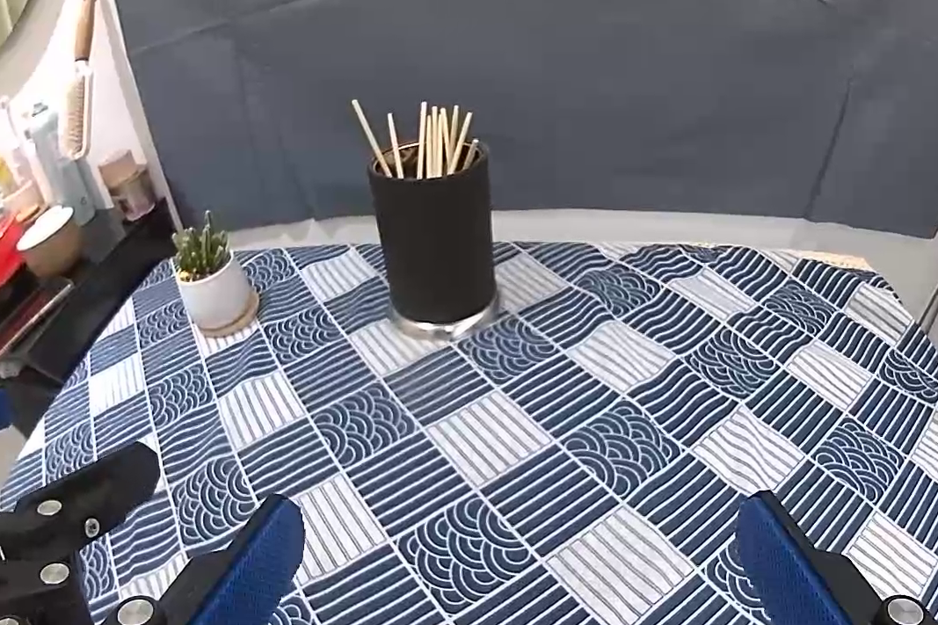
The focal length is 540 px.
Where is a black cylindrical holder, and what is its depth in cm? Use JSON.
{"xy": [433, 224], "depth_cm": 44.6}
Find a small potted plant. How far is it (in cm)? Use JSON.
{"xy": [218, 296], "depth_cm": 50.8}
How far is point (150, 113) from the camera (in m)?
0.596
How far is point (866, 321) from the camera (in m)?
0.498
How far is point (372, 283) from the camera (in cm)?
59.1
